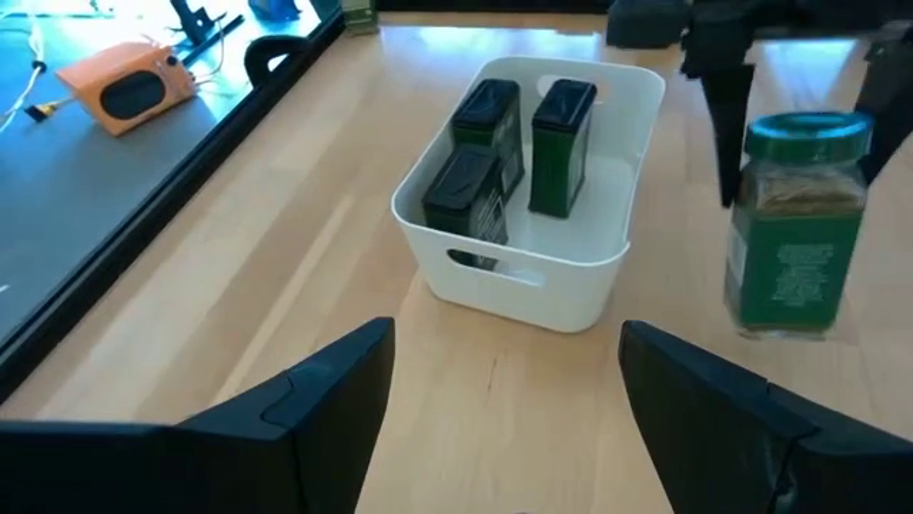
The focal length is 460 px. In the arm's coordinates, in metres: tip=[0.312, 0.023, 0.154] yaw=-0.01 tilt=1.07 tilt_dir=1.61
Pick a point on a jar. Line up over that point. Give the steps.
Jar: at (796, 234)
Where the gripper would land: below the picture
Gap right in the picture ≈ 0.134 m
Gap up in the picture ≈ 0.085 m
Picture right, in the arm's axes = (cos(yaw), sin(yaw)) = (cos(-0.01), sin(-0.01)) = (1.000, -0.010)
Picture up, in the arm's axes = (-sin(yaw), cos(yaw)) = (0.010, 1.000)
Move = gap right * picture right + gap up * picture up = 0.134 * (1.000, -0.010) + 0.085 * (0.010, 1.000) = (0.135, 0.084) m
Target = tip + move = (0.312, 0.023) + (0.135, 0.084) = (0.447, 0.107) m
Distance to move = sqrt(0.135^2 + 0.084^2) = 0.159 m
Lined up before the move (within 0.02 m)? 0.159 >= 0.02, so no
